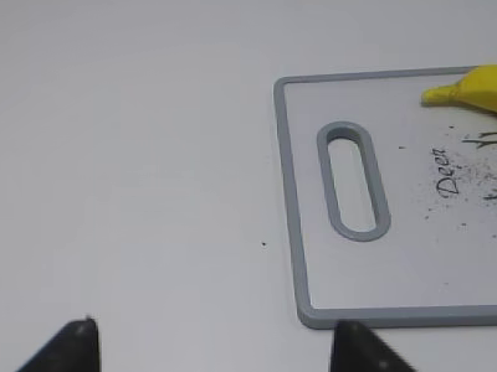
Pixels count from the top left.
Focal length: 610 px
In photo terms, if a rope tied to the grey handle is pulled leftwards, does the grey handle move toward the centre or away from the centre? toward the centre
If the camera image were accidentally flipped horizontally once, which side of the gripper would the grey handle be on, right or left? left
